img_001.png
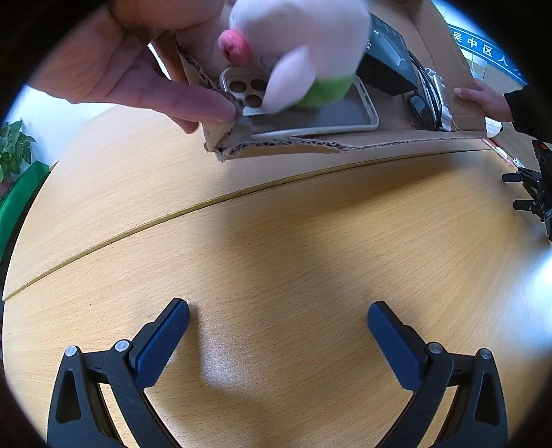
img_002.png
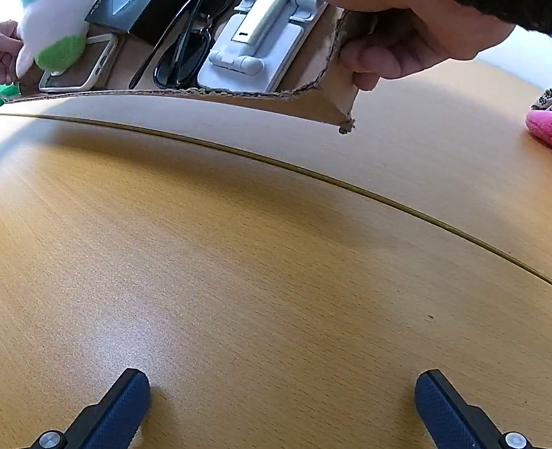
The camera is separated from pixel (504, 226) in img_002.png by 6.7 inches.
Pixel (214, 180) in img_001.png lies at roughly 6.4 inches from the camera.
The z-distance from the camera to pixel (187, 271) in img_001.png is 4.8 inches.
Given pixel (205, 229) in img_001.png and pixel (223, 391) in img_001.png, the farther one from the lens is pixel (205, 229) in img_001.png.
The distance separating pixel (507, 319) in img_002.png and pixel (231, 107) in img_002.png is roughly 10.7 inches.
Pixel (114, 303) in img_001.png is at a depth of 4.1 inches.
